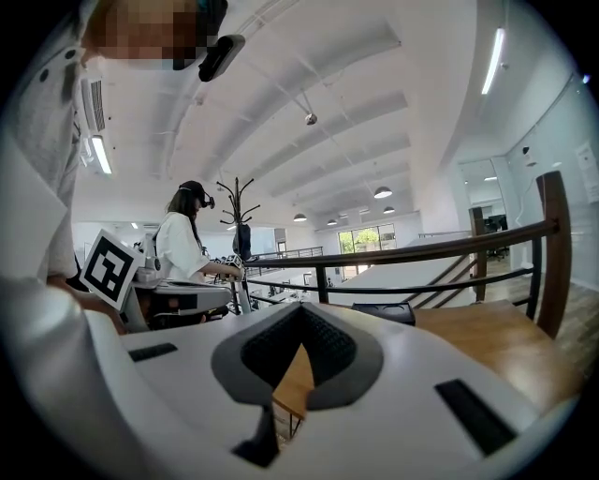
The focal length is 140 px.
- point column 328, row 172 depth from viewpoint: 4.71 meters
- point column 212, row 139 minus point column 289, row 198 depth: -3.62 meters
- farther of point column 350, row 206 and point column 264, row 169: point column 350, row 206
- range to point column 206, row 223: 5.02 meters
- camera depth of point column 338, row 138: 3.26 meters
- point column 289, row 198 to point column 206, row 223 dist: 3.71 meters
